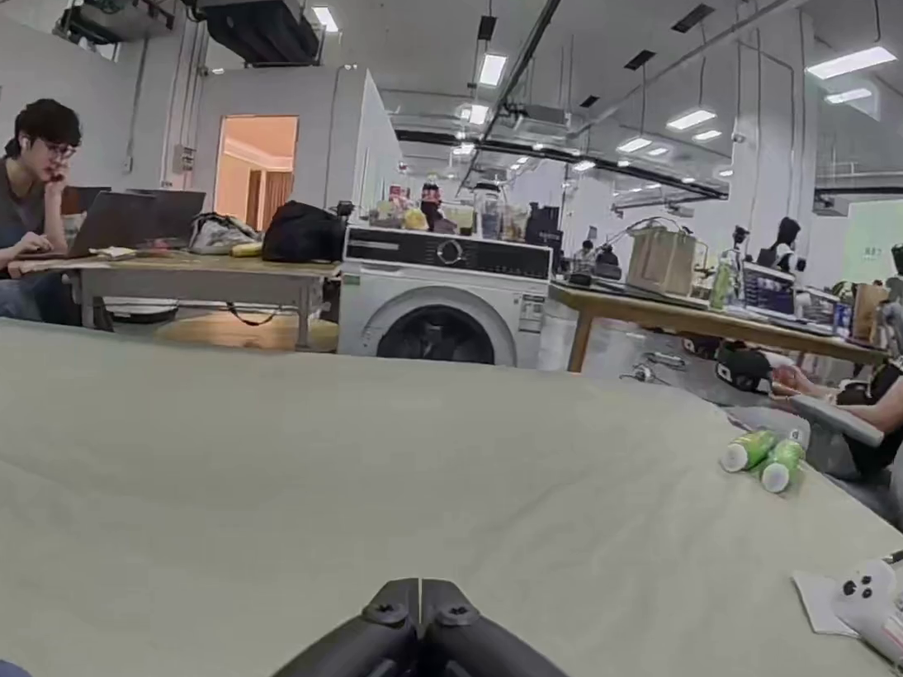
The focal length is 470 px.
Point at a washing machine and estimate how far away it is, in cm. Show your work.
Pixel: (437, 297)
Opposite edges: (342, 289), (544, 304)
Span in the image = sqrt((544 - 342)^2 + (304 - 289)^2) = 203 px
Physical span: about 57.9 cm
Depth = focal length * physical span / span in the image = 470 * 57.9 / 203 = 134.1 cm
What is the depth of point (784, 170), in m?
4.40
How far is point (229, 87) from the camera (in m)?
5.25
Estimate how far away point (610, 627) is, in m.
0.30
